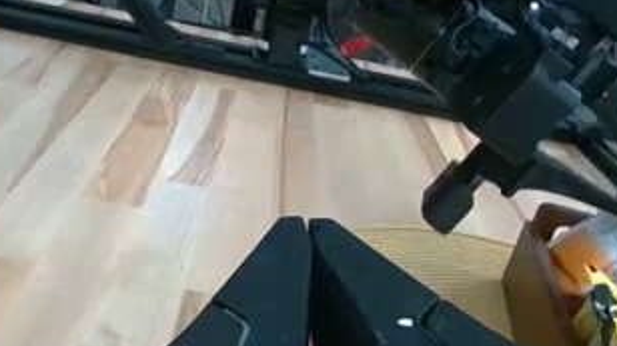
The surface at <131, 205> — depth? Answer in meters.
Approximately 0.435 meters.

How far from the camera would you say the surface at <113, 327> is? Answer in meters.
0.329 meters.

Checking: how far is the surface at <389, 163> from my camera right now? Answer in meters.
I'd say 0.595 meters.

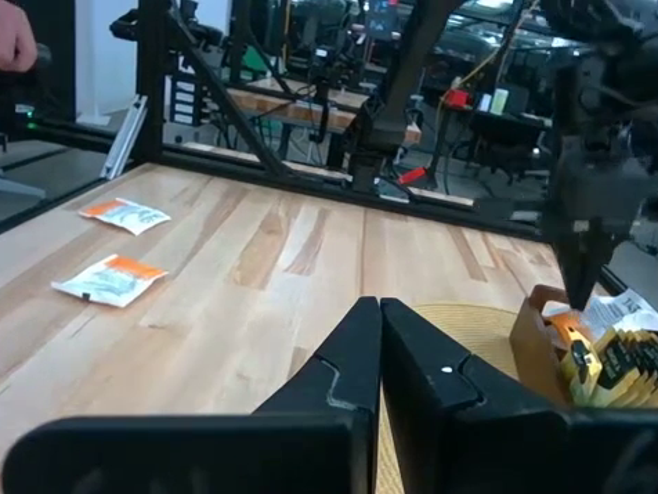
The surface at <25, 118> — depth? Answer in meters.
Approximately 0.724 meters.

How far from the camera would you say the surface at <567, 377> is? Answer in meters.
0.324 meters.

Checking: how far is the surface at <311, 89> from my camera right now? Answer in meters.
I'd say 1.615 meters.

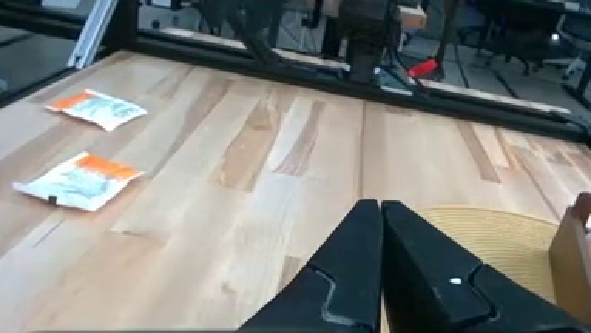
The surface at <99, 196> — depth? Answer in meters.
Approximately 0.408 meters.

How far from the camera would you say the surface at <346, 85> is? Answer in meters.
0.709 meters.

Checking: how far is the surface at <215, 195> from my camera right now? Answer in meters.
I'd say 0.435 meters.

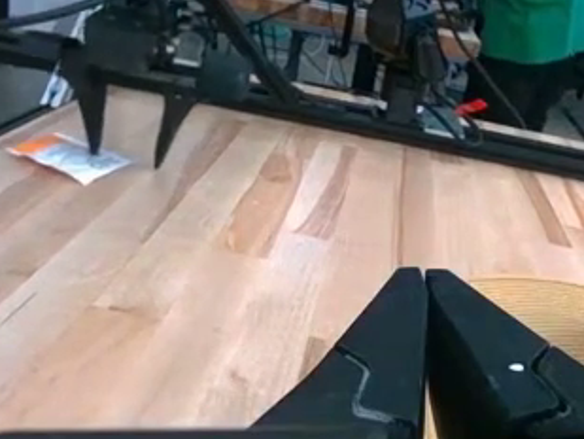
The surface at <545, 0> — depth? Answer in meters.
Approximately 1.120 meters.

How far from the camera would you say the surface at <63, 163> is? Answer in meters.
0.543 meters.

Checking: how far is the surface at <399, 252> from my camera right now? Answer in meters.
I'd say 0.477 meters.

